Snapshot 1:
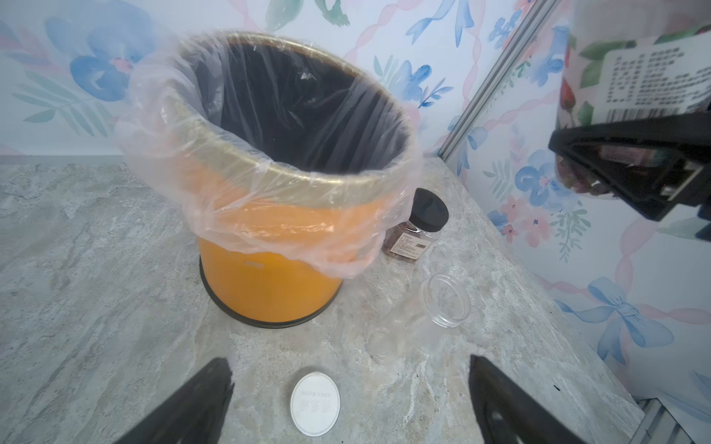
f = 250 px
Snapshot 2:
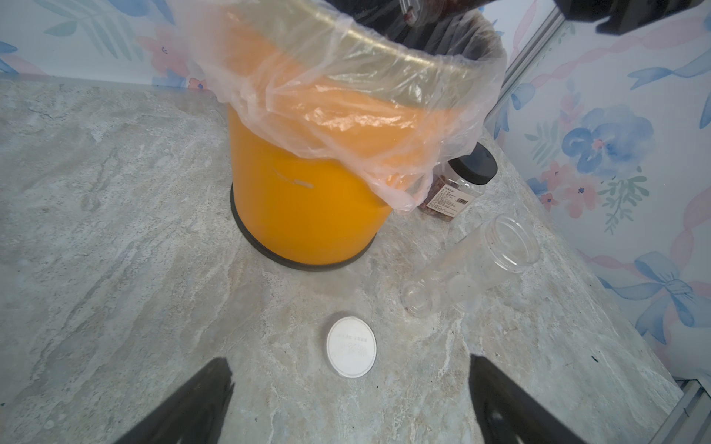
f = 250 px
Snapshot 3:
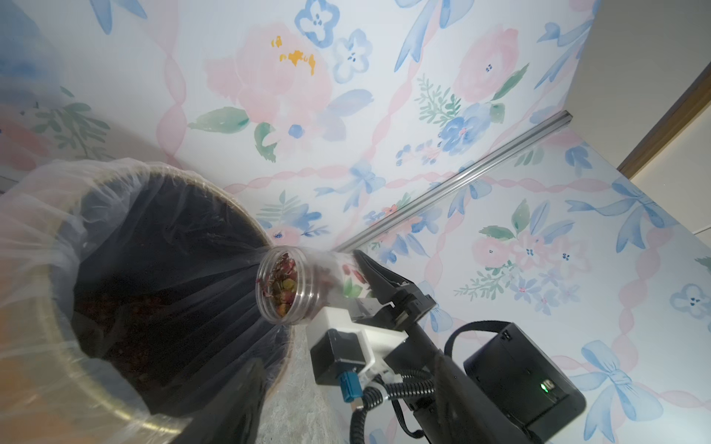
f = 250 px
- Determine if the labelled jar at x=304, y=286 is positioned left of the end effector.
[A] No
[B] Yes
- [B] Yes
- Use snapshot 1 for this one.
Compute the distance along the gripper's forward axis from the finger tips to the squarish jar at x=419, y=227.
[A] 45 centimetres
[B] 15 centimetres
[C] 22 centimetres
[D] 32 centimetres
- [D] 32 centimetres
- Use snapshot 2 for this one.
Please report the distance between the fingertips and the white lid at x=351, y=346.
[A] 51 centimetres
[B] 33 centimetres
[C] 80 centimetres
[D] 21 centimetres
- [D] 21 centimetres
